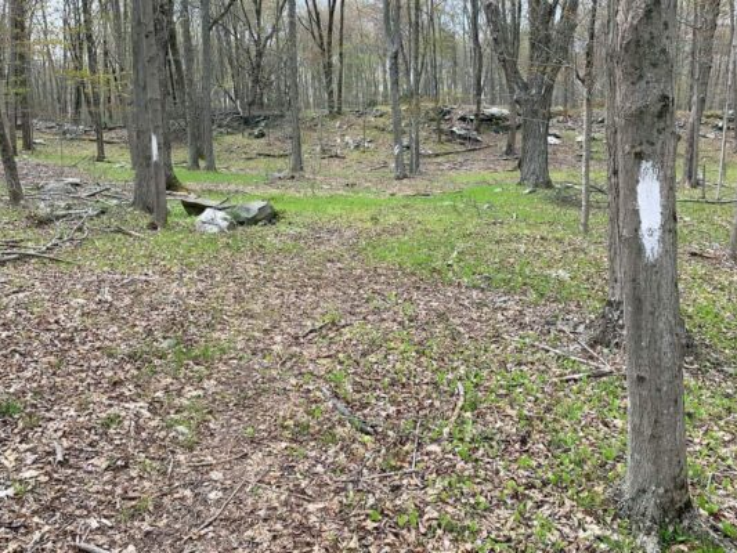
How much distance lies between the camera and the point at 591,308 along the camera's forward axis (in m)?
8.26

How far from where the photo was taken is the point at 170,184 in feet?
57.9

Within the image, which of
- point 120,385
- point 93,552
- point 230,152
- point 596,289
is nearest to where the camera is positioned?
point 93,552

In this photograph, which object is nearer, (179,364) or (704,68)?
(179,364)

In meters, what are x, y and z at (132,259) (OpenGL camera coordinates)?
(-4.04, 0.29, -9.74)

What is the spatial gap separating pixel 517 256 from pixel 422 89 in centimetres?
3936

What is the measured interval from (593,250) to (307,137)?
27.5 meters

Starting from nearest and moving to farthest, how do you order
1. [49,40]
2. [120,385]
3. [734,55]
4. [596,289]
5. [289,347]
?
1. [120,385]
2. [289,347]
3. [596,289]
4. [734,55]
5. [49,40]

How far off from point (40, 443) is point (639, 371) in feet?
15.2

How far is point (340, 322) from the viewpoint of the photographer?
7722 mm

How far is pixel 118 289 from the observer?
8140 millimetres

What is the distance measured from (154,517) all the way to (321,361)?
9.13ft

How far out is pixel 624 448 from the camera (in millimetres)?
4906

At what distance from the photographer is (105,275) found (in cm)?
866

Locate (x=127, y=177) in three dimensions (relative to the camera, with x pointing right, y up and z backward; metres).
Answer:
(-8.66, 3.55, -20.52)

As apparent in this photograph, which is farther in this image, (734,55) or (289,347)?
(734,55)

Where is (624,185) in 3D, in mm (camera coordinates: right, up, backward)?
(1542, 546, -3490)

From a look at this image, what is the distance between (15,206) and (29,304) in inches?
280

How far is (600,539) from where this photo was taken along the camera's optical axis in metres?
3.92

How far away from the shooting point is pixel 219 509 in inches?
169

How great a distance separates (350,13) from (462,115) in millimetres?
18474

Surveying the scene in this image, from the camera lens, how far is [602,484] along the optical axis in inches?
175

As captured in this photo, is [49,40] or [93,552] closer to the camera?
[93,552]
